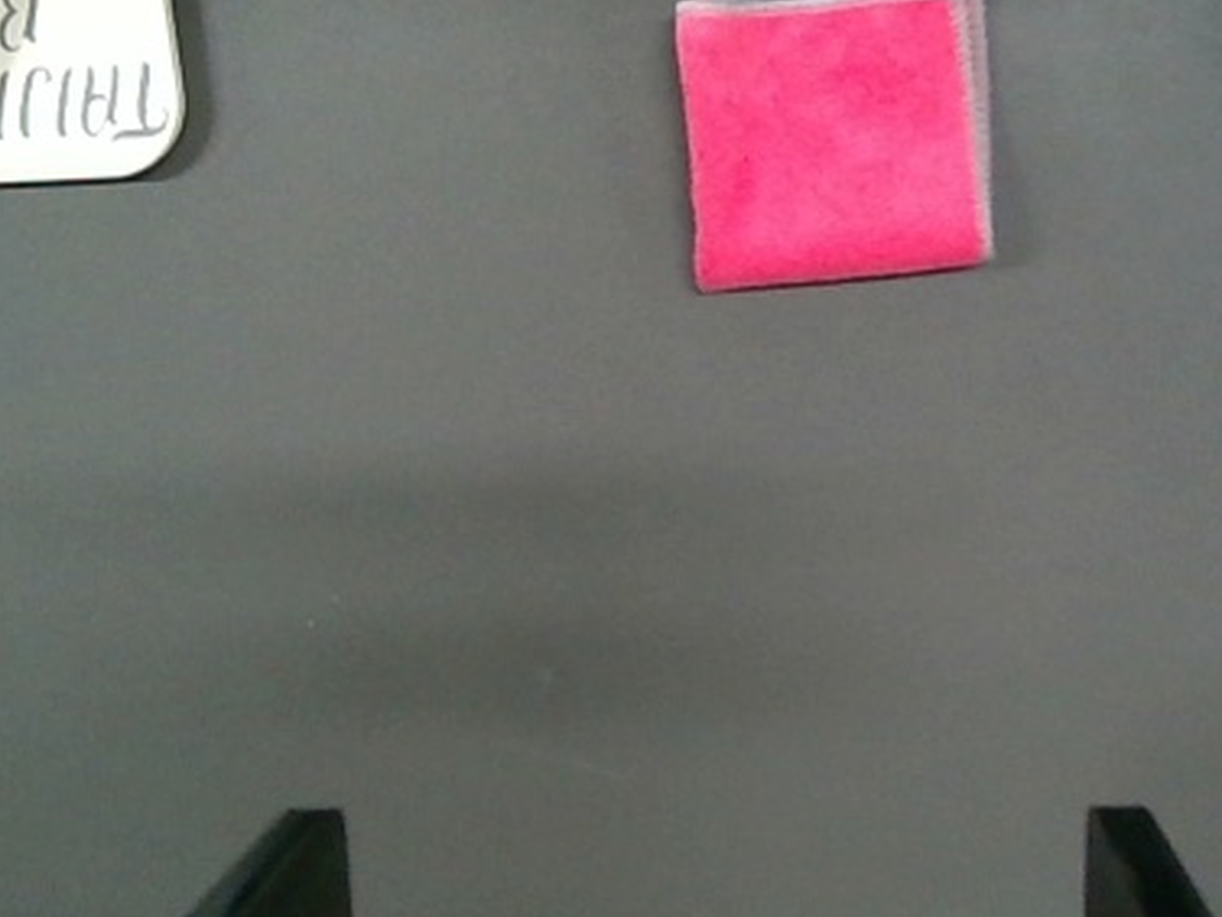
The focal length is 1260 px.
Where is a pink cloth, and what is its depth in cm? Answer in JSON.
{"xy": [827, 86], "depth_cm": 50.1}
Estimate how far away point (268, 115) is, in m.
0.54
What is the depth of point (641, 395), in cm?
55.0
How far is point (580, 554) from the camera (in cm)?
56.7
